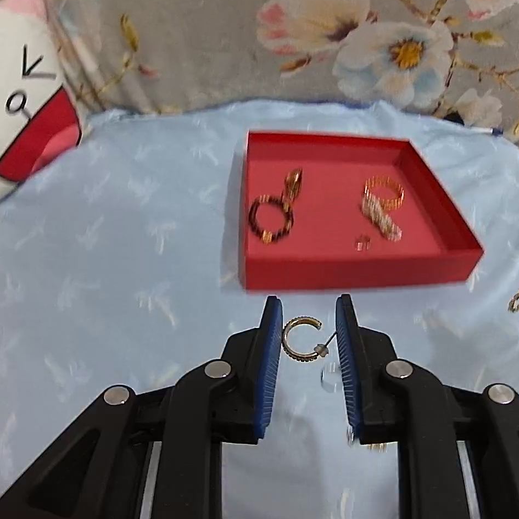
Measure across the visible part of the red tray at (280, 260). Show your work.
Actual span ≈ 25.7 cm
Edge pixels: (242, 211), (458, 211)
Span in the image = 458 - 242 = 216 px
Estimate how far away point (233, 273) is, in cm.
32.1
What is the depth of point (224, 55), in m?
0.511
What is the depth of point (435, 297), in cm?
32.5
